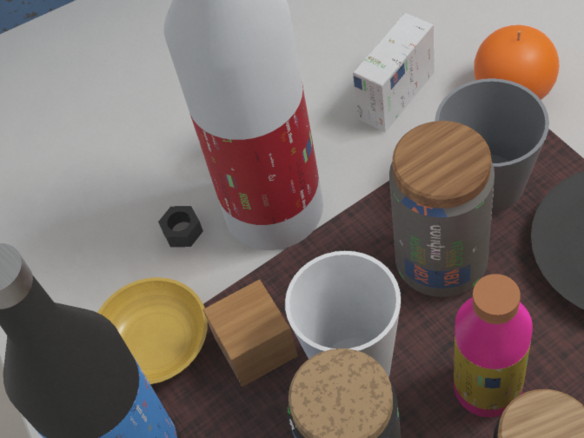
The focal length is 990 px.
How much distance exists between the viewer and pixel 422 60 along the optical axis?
0.904 metres

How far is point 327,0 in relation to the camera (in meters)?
1.012

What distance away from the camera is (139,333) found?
2.689 feet

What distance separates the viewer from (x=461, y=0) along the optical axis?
3.244 feet

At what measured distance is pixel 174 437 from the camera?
71.6cm

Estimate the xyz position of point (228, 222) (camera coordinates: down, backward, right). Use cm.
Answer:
(0.3, -85.1, -5.4)

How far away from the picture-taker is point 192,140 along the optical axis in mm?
934

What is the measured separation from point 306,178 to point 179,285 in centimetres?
13.7

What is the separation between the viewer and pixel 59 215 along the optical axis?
905 mm

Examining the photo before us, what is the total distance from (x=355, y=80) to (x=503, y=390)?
0.311 m

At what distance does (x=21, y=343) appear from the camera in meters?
0.550

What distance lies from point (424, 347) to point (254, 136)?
21.7 centimetres

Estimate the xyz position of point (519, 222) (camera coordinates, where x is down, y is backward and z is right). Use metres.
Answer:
(0.003, -0.837, 0.191)

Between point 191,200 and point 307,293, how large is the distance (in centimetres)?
21.1

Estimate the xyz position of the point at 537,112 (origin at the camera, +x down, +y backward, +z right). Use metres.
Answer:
(-0.086, -0.801, 0.198)

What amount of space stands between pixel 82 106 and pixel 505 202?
0.421 metres

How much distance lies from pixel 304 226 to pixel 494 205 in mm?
160

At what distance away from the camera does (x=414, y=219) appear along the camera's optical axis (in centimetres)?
71.8
